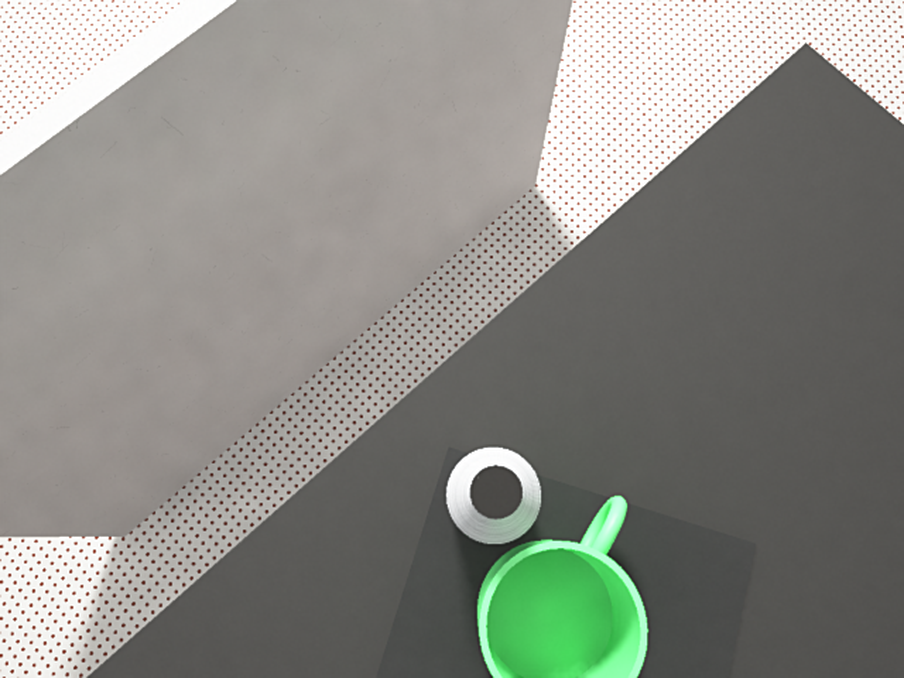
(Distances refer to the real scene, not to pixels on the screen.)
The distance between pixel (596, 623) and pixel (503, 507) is 16 centimetres.
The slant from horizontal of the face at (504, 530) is 57 degrees.
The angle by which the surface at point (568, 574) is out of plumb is 90 degrees.
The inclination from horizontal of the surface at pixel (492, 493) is 0 degrees.
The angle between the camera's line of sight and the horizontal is 75 degrees.
